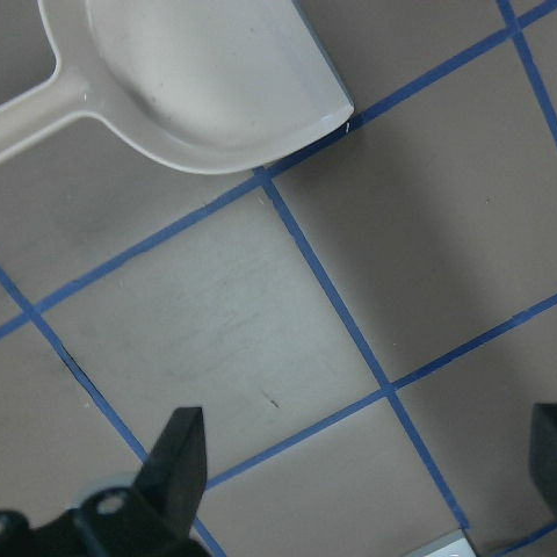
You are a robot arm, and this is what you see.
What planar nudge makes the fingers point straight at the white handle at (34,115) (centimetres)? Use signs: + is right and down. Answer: (-21.9, -10.3)
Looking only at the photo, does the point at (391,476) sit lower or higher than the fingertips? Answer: lower
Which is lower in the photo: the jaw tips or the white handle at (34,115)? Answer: the jaw tips
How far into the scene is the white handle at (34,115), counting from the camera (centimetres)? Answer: 37.2
